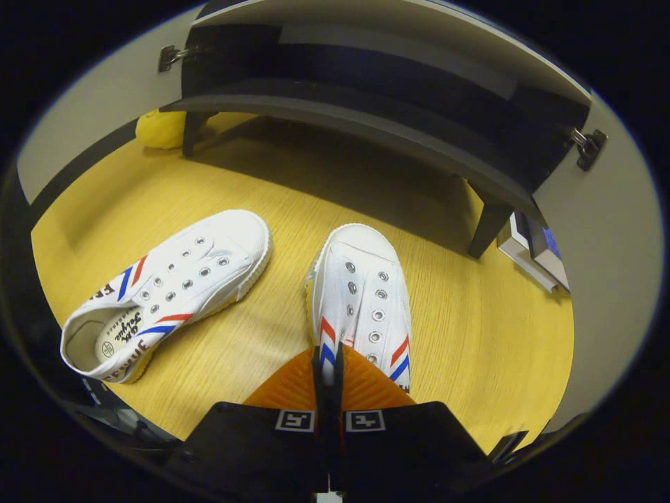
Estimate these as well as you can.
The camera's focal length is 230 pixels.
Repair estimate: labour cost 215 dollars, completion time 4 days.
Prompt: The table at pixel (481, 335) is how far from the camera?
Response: about 7.3 in

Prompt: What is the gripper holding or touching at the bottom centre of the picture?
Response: A white shoe.

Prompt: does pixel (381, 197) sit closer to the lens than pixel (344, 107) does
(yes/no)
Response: no

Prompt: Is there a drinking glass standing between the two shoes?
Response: No, there is not.

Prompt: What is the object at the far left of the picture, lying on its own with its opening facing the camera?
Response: It is a white canvas shoe with red and blue stripes.

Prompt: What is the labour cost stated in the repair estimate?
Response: The stated labour cost is 215 dollars.

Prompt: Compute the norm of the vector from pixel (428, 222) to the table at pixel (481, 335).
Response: about 6.7 in

